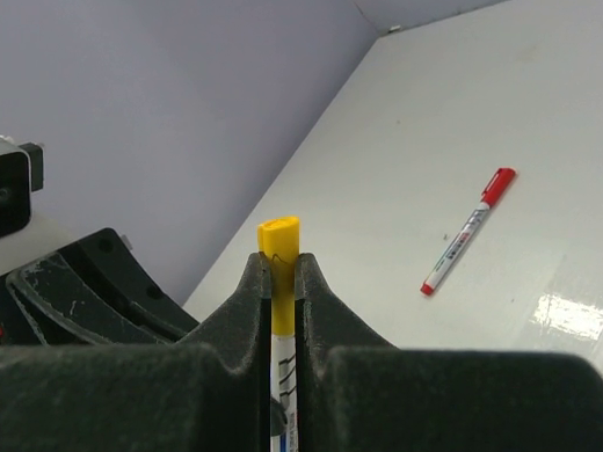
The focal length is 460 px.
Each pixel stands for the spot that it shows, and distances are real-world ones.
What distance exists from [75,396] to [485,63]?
633 millimetres

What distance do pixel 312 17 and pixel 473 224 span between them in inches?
22.77

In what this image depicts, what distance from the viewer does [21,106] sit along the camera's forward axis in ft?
2.095

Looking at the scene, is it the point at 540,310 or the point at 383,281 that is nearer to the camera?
the point at 540,310

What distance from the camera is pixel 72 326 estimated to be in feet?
0.574

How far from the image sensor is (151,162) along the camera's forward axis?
2.433 ft

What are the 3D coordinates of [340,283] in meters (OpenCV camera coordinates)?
(0.043, 0.064, 0.512)

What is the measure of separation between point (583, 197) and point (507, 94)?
7.36 inches

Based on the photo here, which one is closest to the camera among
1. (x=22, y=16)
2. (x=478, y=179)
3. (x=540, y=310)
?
(x=540, y=310)

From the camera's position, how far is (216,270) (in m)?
0.768

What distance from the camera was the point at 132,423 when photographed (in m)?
0.031

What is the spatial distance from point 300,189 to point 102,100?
33.8 cm

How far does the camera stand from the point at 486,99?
526mm

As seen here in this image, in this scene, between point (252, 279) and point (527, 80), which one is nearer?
point (252, 279)

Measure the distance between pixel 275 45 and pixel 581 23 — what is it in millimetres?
483

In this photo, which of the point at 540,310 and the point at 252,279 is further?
the point at 540,310

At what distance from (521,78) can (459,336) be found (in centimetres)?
31.1

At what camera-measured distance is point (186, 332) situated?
19.3 cm

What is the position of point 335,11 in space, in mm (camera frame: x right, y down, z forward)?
(65, -407, 851)

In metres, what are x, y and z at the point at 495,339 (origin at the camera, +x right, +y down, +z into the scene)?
(0.146, 0.085, 0.347)

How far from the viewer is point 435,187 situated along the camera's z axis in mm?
496

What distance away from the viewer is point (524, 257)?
1.217ft

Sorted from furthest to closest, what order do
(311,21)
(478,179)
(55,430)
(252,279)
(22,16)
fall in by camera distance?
(311,21), (22,16), (478,179), (252,279), (55,430)
